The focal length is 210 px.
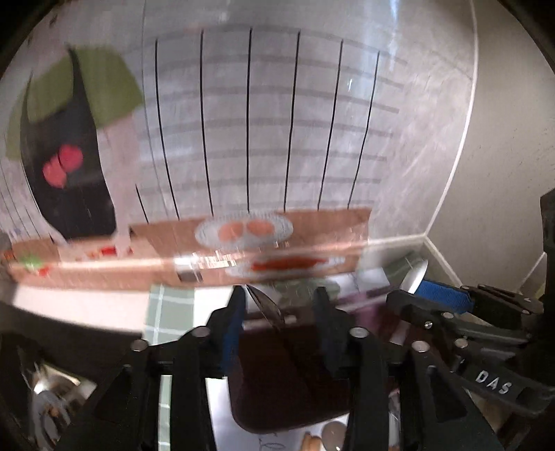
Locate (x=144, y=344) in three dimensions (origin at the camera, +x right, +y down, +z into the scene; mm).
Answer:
(-53, 43, 64)

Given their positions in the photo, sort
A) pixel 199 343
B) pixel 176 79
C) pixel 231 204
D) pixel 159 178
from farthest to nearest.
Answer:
1. pixel 231 204
2. pixel 159 178
3. pixel 176 79
4. pixel 199 343

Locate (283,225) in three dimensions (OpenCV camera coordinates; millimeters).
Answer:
(5, -11, 256)

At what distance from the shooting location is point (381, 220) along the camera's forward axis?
282 mm

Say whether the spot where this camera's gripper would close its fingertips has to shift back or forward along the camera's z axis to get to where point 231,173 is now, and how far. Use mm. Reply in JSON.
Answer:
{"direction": "forward", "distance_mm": 71}

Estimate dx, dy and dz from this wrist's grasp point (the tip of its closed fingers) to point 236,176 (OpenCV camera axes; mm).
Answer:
(-42, -92, 74)

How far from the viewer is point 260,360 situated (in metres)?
0.131

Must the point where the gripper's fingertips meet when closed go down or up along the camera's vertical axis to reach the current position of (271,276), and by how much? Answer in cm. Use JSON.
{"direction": "down", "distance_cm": 2.3}

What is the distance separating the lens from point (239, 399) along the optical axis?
10.6cm

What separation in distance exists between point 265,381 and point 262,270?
17.0 cm

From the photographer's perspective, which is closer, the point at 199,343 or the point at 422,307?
the point at 199,343

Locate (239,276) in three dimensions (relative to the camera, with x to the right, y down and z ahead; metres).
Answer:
(-0.053, 0.057, 0.280)

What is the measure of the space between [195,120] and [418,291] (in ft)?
0.781

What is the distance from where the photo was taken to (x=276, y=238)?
0.266m

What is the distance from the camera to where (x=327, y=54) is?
136mm

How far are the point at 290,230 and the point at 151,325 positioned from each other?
0.712 ft

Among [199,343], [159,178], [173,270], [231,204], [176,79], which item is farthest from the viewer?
[173,270]

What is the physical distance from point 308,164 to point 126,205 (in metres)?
0.207

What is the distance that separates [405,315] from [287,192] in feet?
0.546

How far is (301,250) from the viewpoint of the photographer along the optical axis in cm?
28.1

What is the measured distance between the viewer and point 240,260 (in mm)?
268

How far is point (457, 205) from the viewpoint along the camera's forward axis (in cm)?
24.5

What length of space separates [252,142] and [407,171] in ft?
0.648

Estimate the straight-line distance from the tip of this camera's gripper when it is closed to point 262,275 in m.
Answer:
0.159

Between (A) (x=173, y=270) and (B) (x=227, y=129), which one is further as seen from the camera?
(A) (x=173, y=270)

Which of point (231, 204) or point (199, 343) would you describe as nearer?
point (199, 343)

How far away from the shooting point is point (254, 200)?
0.744 feet
